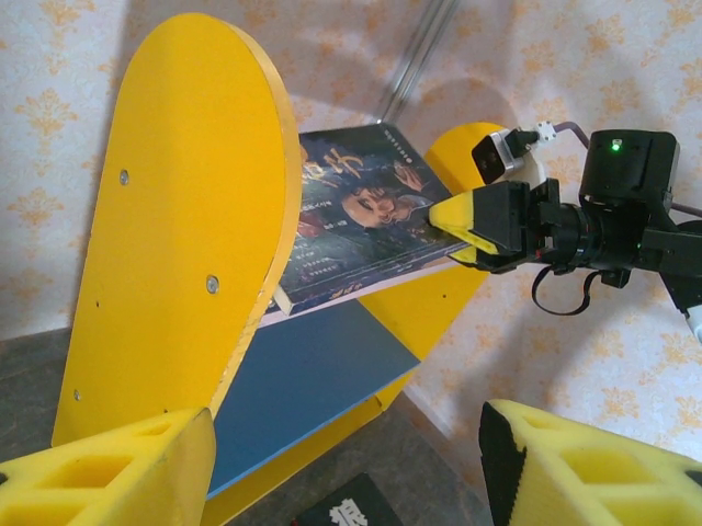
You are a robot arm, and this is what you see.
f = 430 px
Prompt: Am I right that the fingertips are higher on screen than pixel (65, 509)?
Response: yes

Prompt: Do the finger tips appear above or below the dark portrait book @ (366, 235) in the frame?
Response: below

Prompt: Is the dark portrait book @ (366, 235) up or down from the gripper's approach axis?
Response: down

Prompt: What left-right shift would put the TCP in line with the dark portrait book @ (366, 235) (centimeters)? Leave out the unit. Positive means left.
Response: -1.2

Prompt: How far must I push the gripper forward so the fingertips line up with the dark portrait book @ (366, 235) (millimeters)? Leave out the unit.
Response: 254

